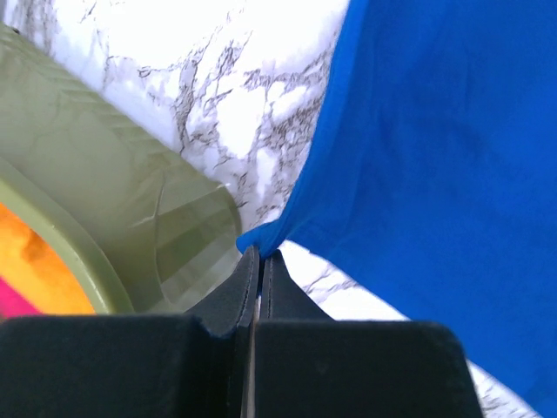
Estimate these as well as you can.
How far from the camera would you say the surface at [392, 387] is, in cm? Format: JSON
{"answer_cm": 2.9}
Compare the surface at [501, 246] with the surface at [289, 265]: which one is closer to the camera? Format: JSON
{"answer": "surface at [501, 246]"}
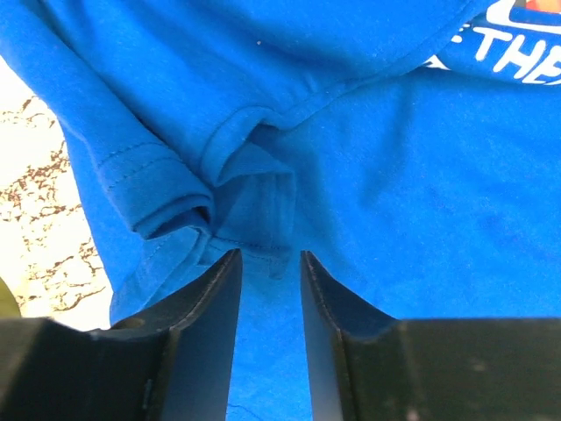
How far from the camera would you say the surface at [445, 72] is, in cm? Format: JSON
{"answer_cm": 12.8}
Compare the surface at [436, 58] with the surface at [320, 250]: which one is closer to the camera? Format: JSON
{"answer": "surface at [436, 58]"}
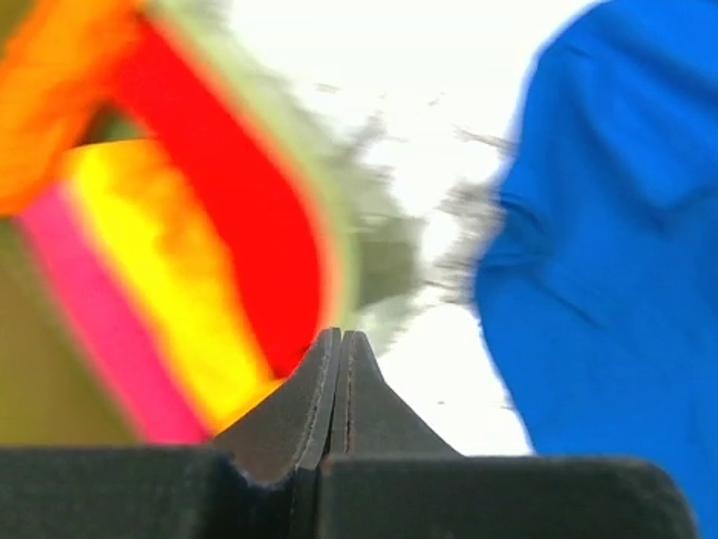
How far from the camera would you say the surface at [420, 97] is, in cm? Format: JSON
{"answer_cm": 40.3}
Compare the surface at [603, 111] with the surface at [472, 71]: which one is closer to the camera? Format: JSON
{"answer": "surface at [603, 111]"}
